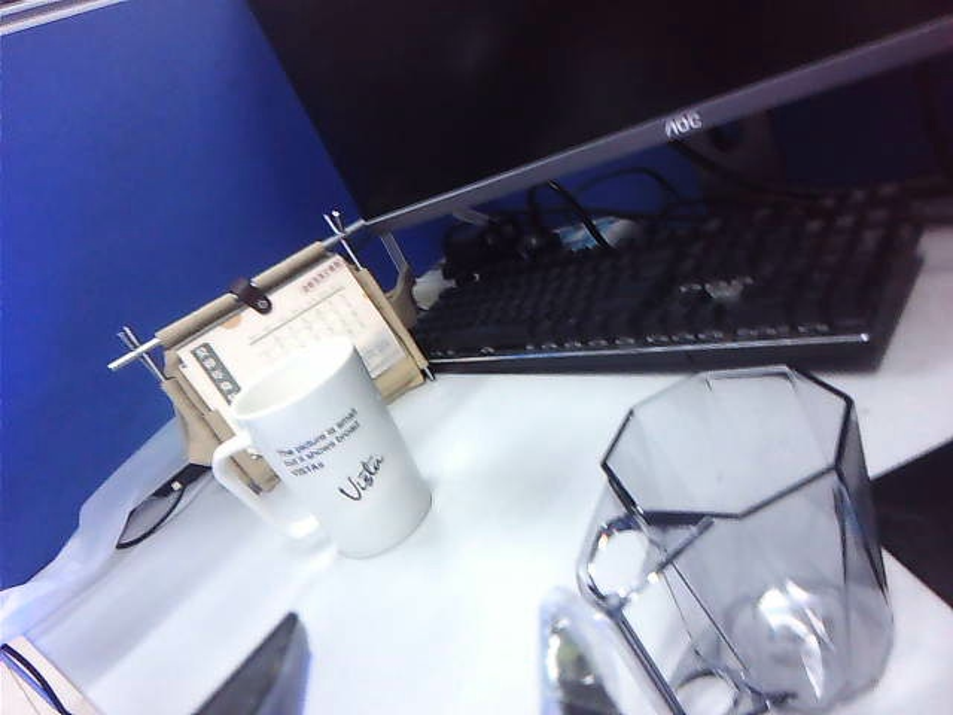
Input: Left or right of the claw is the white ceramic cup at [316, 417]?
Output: left
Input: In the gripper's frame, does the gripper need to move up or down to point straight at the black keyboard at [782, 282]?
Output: down
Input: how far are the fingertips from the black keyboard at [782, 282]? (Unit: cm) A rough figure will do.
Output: about 38 centimeters
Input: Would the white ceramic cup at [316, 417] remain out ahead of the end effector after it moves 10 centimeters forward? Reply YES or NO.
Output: YES
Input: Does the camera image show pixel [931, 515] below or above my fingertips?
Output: above
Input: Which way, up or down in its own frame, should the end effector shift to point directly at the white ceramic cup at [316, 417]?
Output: down
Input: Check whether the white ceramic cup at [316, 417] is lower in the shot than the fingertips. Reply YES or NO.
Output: NO
